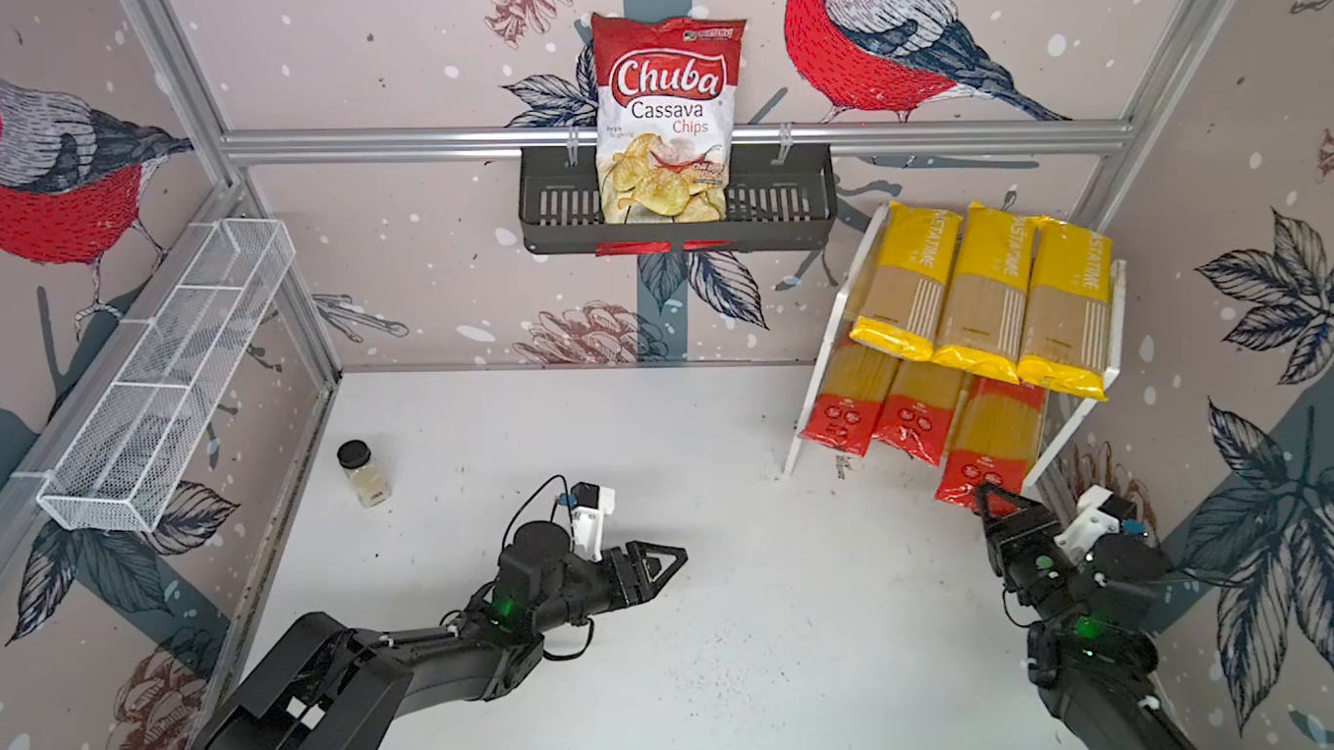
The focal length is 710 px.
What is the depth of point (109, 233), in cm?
78.5
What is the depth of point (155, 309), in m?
0.797
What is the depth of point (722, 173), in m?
0.892
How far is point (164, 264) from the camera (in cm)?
85.5
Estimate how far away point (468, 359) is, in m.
1.267
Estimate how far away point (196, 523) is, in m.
0.928
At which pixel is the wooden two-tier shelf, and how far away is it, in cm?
(828, 348), 87.6 cm
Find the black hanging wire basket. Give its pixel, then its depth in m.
(776, 192), 0.962 m
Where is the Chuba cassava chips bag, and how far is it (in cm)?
(664, 139), 87.9 cm
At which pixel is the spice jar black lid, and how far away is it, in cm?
(362, 473), 99.9 cm
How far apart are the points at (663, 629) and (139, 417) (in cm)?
64.8
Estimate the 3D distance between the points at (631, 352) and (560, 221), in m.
0.361
